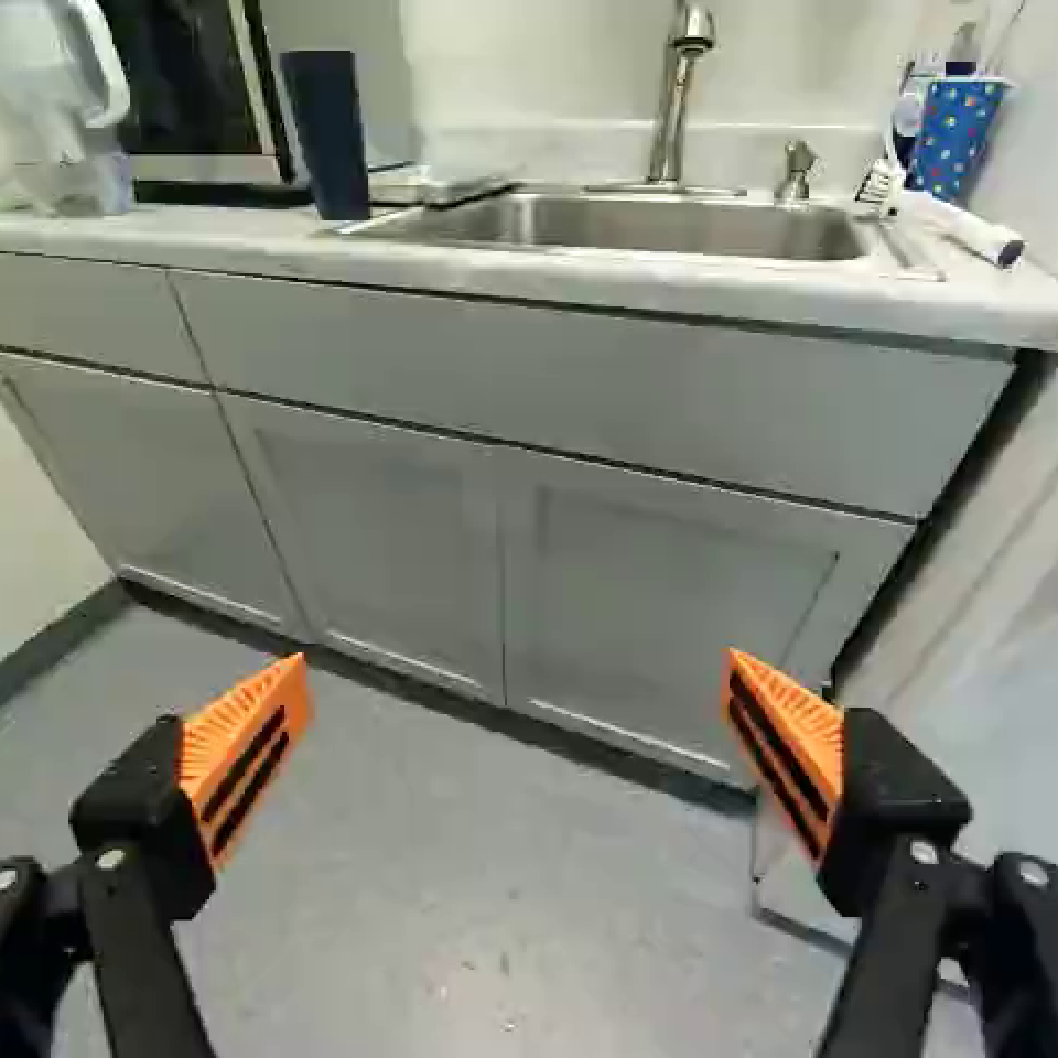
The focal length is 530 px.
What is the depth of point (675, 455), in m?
0.572
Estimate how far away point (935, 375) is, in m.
0.440
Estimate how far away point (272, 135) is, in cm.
71.6
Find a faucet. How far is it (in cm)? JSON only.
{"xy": [695, 31], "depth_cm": 59.0}
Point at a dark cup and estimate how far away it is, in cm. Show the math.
Location: (322, 89)
Edges: (298, 138), (362, 131)
Size in pixels = √((362 - 298)² + (138 - 131)²) = 64 px
True size ≈ 8.0 cm
Distance from the camera = focal length · true size / size in pixels = 530 · 8.0 / 64 = 66.2 cm
